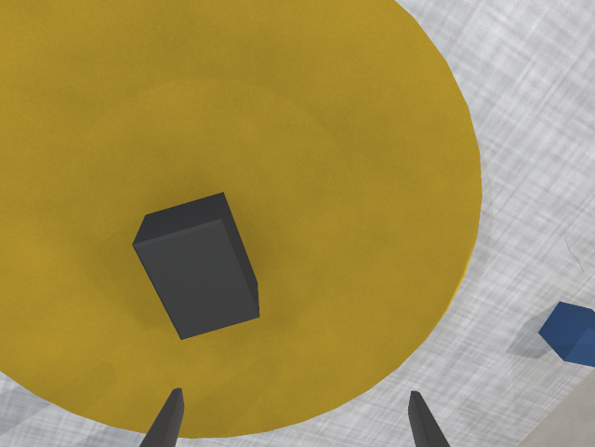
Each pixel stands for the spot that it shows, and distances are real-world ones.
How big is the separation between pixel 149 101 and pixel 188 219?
40mm

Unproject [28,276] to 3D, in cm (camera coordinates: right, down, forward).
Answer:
(-9.8, 1.9, 16.2)

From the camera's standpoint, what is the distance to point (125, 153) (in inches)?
6.00

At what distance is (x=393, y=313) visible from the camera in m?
0.183

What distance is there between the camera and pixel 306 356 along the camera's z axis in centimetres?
19.4

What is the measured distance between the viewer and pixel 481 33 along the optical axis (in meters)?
0.152

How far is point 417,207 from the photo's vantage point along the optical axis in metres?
0.165

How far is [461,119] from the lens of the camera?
143mm

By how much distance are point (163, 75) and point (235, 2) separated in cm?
3.3

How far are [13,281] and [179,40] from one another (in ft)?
0.342

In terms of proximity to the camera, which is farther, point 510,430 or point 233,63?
point 510,430

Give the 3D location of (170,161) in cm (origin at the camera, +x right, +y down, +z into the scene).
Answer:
(-4.4, -2.2, 15.5)

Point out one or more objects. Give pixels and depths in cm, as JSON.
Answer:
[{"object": "plate", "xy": [297, 173], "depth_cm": 16.3}, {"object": "block", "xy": [198, 265], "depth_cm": 14.7}]

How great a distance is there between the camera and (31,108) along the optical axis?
13.6cm

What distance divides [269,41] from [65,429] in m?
0.199

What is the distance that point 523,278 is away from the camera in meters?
0.202

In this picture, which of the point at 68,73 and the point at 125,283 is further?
the point at 125,283

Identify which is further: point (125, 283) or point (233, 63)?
point (125, 283)
